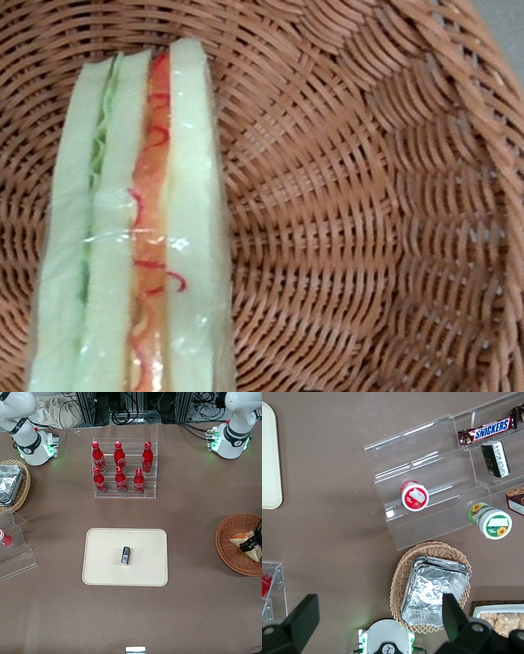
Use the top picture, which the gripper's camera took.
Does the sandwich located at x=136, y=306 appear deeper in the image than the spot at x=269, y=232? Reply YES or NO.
NO
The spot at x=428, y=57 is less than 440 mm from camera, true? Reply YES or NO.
YES
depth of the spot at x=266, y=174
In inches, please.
The camera is 8.7 in from the spot at x=266, y=174.
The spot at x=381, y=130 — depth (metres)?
0.225 m or so.
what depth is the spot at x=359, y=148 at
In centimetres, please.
About 22.5 cm.
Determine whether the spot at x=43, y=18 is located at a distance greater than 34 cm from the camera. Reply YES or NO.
NO
